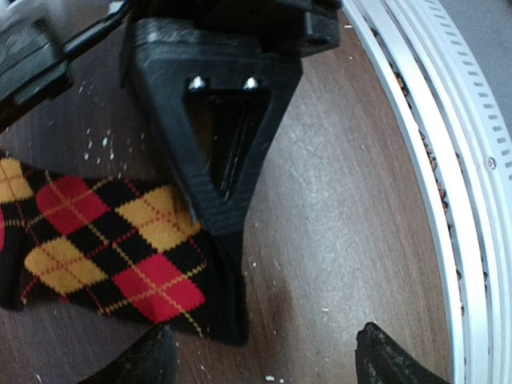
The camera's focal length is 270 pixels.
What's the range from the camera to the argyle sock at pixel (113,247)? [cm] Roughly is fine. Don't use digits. thirteen centimetres
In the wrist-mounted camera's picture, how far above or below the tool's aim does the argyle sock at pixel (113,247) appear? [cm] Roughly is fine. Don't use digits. up one centimetre
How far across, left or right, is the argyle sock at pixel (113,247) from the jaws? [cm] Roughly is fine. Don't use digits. left eight centimetres
